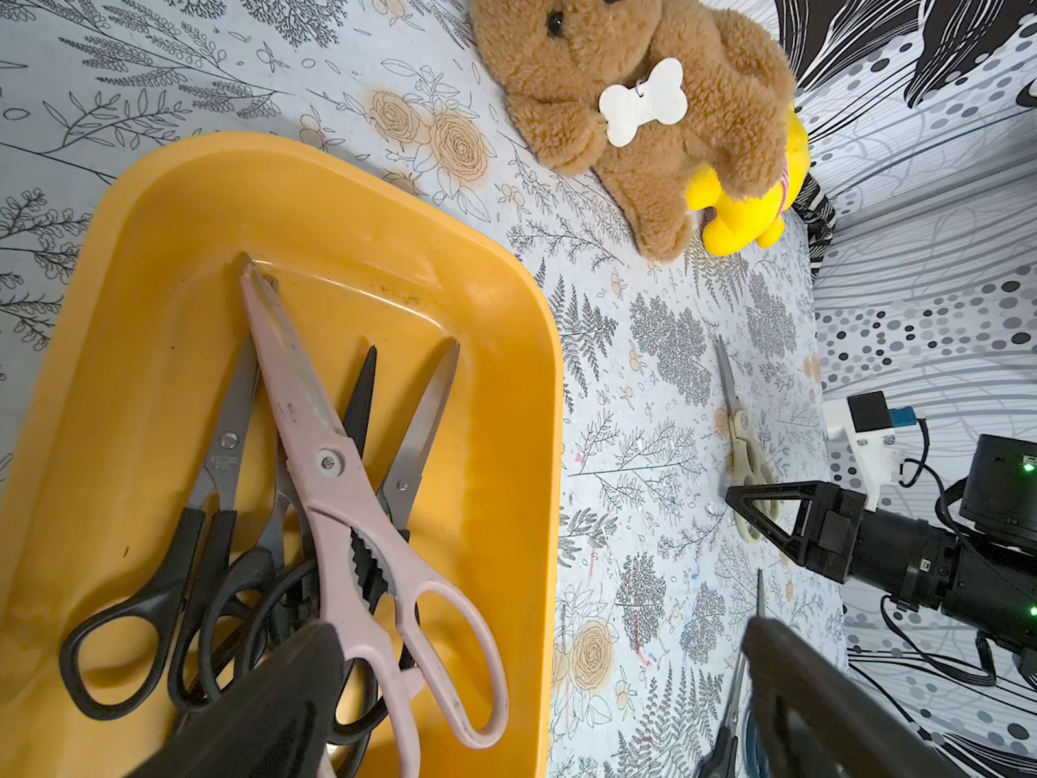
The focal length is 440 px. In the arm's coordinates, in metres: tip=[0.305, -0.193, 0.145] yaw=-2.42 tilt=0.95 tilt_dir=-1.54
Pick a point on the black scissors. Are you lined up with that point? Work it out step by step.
Black scissors: at (157, 603)
Spot straight below the gripper: (359, 574)
Error right in the image ≈ -0.059 m
Error up in the image ≈ -0.005 m
Image right, in the arm's axes = (cos(yaw), sin(yaw)) = (cos(-2.42), sin(-2.42)) = (-0.751, -0.661)
Image up, in the arm's axes = (-sin(yaw), cos(yaw)) = (0.661, -0.751)
Move = error right * image right + error up * image up = -0.059 * (-0.751, -0.661) + (-0.005) * (0.661, -0.751) = (0.041, 0.043) m
New position = tip + move = (0.305, -0.193) + (0.041, 0.043) = (0.346, -0.150) m
Distance to move = sqrt(0.041^2 + 0.043^2) = 0.059 m
Lined up (within 0.02 m)? 0.059 >= 0.02, so no
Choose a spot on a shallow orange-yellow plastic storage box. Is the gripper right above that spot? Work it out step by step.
Shallow orange-yellow plastic storage box: at (390, 277)
Spot straight below the gripper: (359, 574)
Error right in the image ≈ 0.011 m
Error up in the image ≈ 0.124 m
Image right, in the arm's axes = (cos(yaw), sin(yaw)) = (cos(-2.42), sin(-2.42)) = (-0.751, -0.661)
Image up, in the arm's axes = (-sin(yaw), cos(yaw)) = (0.661, -0.751)
Move = error right * image right + error up * image up = 0.011 * (-0.751, -0.661) + 0.124 * (0.661, -0.751) = (0.074, -0.100) m
New position = tip + move = (0.305, -0.193) + (0.074, -0.100) = (0.379, -0.293) m
Distance to move = sqrt(0.074^2 + (-0.100)^2) = 0.124 m
Lined up (within 0.02 m)? 0.124 >= 0.02, so no
